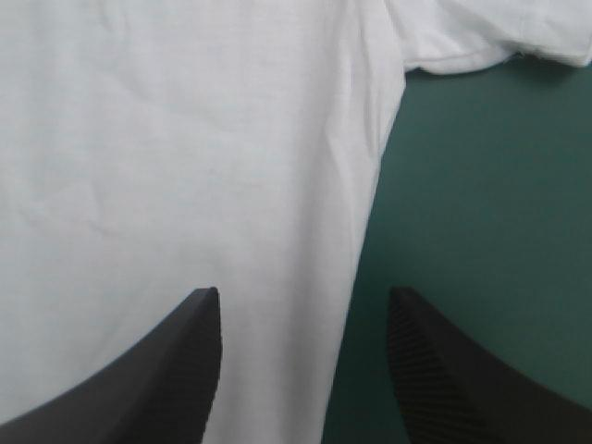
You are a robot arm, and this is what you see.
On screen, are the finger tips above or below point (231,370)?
Above

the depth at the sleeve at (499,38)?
17.5 centimetres

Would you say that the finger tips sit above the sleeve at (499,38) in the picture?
No

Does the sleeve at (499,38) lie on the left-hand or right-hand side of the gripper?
Right

